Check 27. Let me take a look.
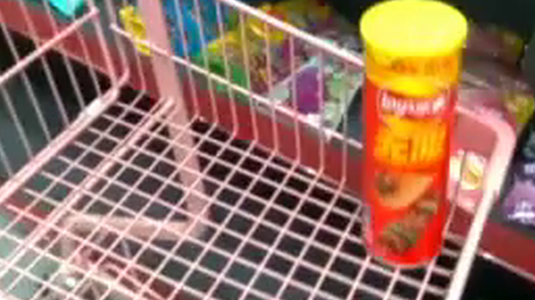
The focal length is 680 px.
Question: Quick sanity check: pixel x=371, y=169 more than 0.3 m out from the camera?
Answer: yes

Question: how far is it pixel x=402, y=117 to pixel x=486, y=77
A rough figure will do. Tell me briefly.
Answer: The 3D distance between pixel x=402, y=117 and pixel x=486, y=77 comes to 0.47 m.

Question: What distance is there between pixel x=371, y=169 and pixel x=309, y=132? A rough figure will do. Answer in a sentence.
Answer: Measured point to point, pixel x=371, y=169 and pixel x=309, y=132 are 0.27 m apart.

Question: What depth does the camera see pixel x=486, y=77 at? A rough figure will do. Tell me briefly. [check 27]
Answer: The scene depth at pixel x=486, y=77 is 0.89 m.

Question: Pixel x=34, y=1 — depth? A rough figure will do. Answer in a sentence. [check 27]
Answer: As far as I can tell, pixel x=34, y=1 is 0.92 m from the camera.

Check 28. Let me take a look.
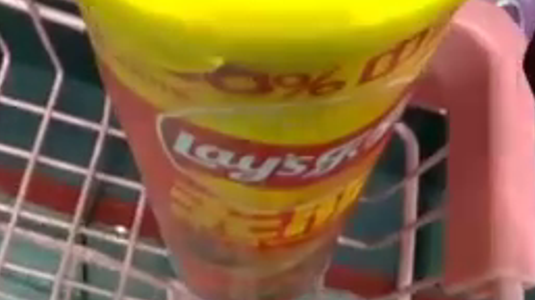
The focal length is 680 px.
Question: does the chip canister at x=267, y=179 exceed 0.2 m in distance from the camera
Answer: no

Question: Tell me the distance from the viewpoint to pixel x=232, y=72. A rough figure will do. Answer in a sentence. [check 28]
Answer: Relative to the camera, pixel x=232, y=72 sits at a depth of 0.09 m.

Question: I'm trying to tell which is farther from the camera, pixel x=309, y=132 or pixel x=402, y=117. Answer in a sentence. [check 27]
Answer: Of pixel x=309, y=132 and pixel x=402, y=117, the more distant from the viewpoint is pixel x=309, y=132.

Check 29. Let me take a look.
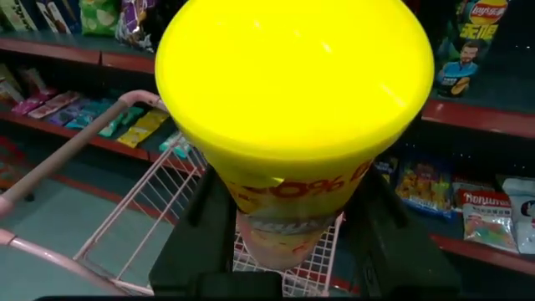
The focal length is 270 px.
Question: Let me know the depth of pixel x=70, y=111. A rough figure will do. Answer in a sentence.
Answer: From where the picture was taken, pixel x=70, y=111 is about 1.23 m away.

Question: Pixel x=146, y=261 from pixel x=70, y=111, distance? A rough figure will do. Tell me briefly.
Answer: As the crow flies, pixel x=146, y=261 to pixel x=70, y=111 is 0.77 m.

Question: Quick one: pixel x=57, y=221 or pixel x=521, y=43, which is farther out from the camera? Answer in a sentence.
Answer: Between pixel x=521, y=43 and pixel x=57, y=221, the greater distance from the camera belongs to pixel x=57, y=221.

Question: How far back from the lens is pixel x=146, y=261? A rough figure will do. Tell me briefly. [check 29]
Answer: Looking through the camera, pixel x=146, y=261 is about 1.23 m away.

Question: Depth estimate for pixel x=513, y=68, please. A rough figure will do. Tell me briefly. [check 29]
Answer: Pixel x=513, y=68 has a depth from the camera of 0.59 m.

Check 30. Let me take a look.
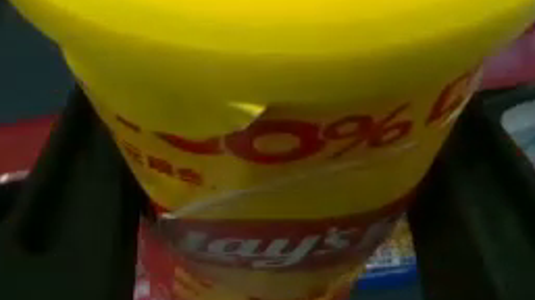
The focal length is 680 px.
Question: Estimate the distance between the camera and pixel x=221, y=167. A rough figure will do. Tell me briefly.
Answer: The camera's distance to pixel x=221, y=167 comes out to 0.07 m.

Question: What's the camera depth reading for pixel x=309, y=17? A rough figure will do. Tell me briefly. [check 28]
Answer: Pixel x=309, y=17 has a depth from the camera of 0.08 m.

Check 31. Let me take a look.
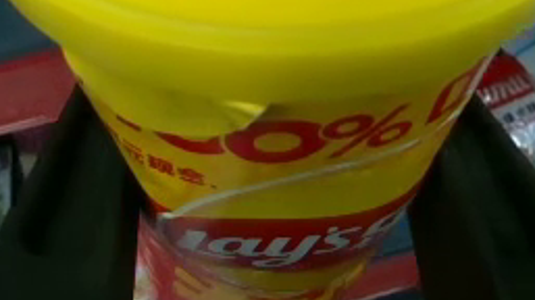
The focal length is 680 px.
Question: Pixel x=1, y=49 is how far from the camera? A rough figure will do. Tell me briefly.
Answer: Pixel x=1, y=49 is at a depth of 0.33 m.

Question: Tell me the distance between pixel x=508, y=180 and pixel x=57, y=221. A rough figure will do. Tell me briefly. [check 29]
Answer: The distance from pixel x=508, y=180 to pixel x=57, y=221 is 2.03 m.

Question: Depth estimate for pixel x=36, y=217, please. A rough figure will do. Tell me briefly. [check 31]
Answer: Pixel x=36, y=217 is at a depth of 0.08 m.

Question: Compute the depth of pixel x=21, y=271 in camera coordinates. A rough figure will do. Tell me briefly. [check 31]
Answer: The distance between the lens and pixel x=21, y=271 is 0.08 m.

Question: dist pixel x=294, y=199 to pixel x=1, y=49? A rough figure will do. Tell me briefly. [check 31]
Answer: The distance of pixel x=294, y=199 from pixel x=1, y=49 is about 0.30 m.

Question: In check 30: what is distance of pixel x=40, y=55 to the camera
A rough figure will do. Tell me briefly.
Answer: The distance from the camera to pixel x=40, y=55 is 0.48 m.

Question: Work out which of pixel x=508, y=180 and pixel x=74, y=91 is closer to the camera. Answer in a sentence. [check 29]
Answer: Of pixel x=508, y=180 and pixel x=74, y=91, nearest the camera position is pixel x=508, y=180.

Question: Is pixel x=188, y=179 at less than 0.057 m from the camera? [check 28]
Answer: no

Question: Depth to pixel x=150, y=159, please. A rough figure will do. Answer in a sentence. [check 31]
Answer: Relative to the camera, pixel x=150, y=159 sits at a depth of 0.08 m.

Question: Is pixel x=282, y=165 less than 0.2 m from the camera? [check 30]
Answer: yes

